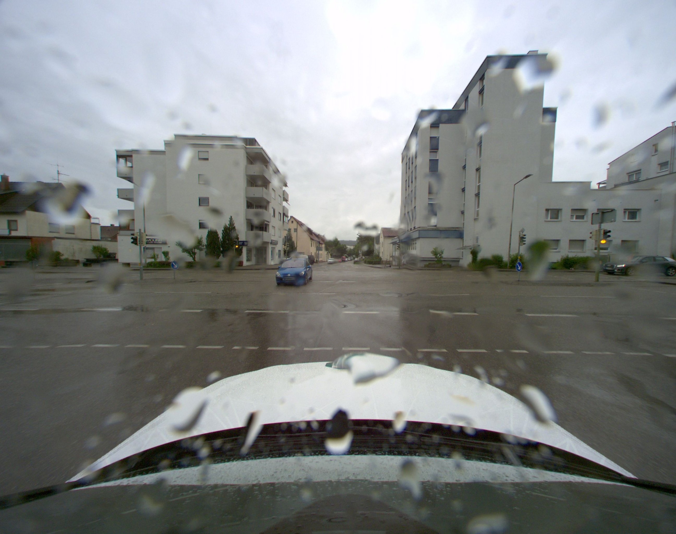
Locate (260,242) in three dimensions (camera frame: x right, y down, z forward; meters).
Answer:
(-11.61, -3.24, 35.65)

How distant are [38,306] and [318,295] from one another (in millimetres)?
10396

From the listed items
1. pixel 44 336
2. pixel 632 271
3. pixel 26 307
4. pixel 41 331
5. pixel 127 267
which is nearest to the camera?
pixel 44 336

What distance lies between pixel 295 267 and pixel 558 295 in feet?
42.0

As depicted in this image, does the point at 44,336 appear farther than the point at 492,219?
No

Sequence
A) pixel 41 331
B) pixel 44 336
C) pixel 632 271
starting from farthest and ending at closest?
1. pixel 632 271
2. pixel 41 331
3. pixel 44 336

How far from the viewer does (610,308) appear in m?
8.60

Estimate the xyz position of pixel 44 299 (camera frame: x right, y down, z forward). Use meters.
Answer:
(-12.64, 1.41, 10.72)

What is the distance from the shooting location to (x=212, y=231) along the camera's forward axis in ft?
93.9

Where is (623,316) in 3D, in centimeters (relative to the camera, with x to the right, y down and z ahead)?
(832, 149, 750)

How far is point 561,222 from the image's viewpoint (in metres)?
27.1

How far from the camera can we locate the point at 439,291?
39.6 feet

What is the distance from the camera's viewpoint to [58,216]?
33.8 m

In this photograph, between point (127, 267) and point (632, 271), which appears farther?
point (127, 267)

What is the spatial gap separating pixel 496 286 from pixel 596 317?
644cm

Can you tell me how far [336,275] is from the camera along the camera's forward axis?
1952 cm

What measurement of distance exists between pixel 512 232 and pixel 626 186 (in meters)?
16.8

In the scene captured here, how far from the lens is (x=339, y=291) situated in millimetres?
12344

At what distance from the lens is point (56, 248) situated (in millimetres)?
30882

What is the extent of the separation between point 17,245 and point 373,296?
41.7 metres

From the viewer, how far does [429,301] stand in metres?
9.80

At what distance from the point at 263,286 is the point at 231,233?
18.4 meters

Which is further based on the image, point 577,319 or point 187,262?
point 187,262
